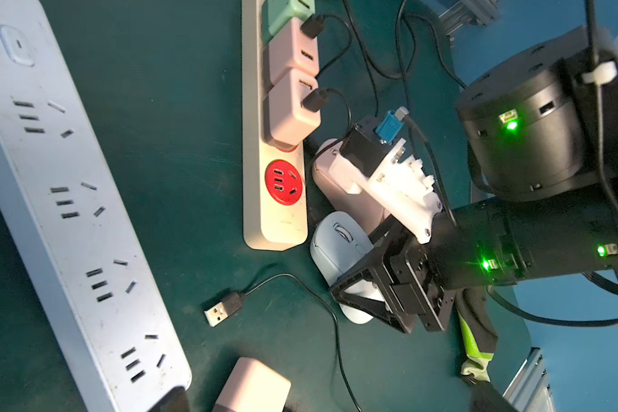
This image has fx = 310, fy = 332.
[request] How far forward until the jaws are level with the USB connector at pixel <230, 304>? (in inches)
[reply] 4.3
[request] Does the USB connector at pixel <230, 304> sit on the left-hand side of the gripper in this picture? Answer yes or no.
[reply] yes
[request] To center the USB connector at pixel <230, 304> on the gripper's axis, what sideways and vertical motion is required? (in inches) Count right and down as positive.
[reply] [-2.8, 2.7]
